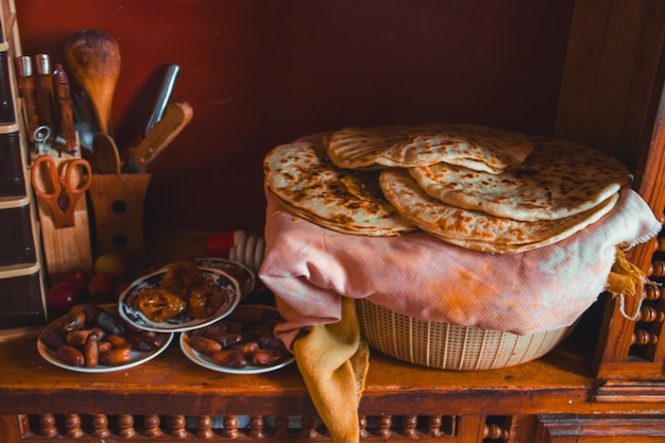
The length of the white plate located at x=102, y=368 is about 14.6 cm.
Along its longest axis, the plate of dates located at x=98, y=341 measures 15.9 cm.
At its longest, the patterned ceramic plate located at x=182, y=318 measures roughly 15.5 cm.
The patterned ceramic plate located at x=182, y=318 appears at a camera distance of 115.6 cm.
